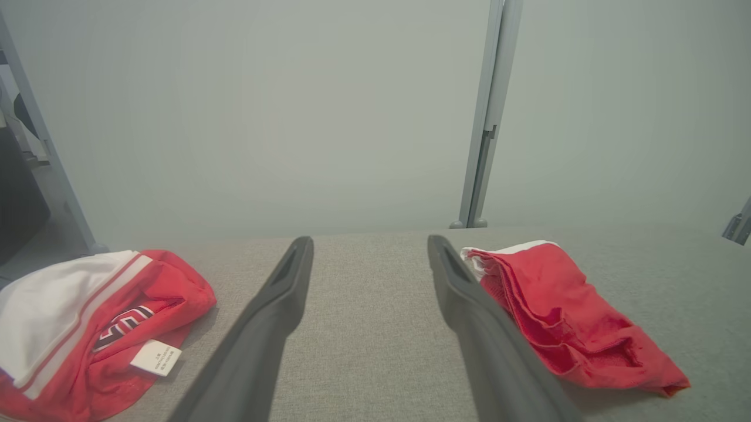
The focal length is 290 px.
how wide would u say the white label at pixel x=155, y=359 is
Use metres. 0.031
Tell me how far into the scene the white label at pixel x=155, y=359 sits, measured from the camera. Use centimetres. 24.1
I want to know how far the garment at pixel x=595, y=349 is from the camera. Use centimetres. 21.5
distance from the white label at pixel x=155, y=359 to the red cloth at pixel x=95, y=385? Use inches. 1.7
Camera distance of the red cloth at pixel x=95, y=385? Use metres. 0.213
